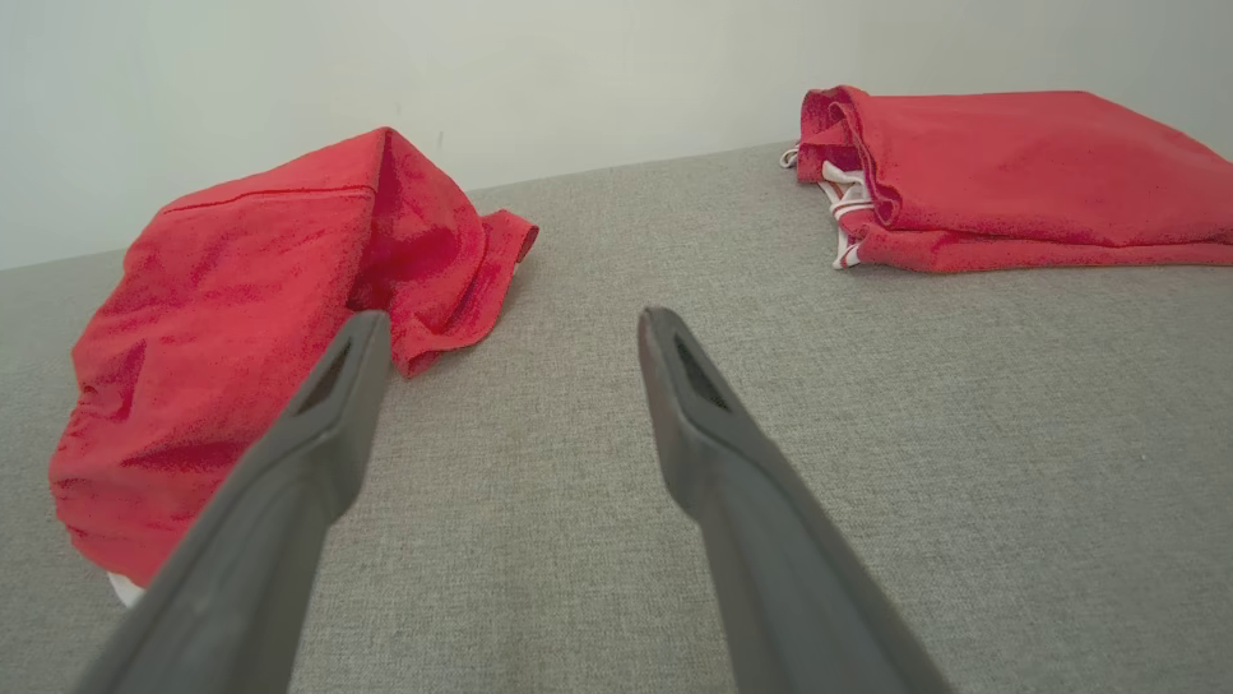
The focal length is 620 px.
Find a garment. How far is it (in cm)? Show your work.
Location: (344, 234)
Edges: (50, 473), (449, 180)
Size in the image = sqrt((449 - 50)^2 + (473 - 180)^2) = 495 px
Actual size ≈ 20.0 cm
Depth = focal length * actual size / size in the image = 620 * 20.0 / 495 = 25.1 cm
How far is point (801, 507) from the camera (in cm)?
7.2
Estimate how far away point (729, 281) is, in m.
0.30
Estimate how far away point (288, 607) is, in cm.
6.8
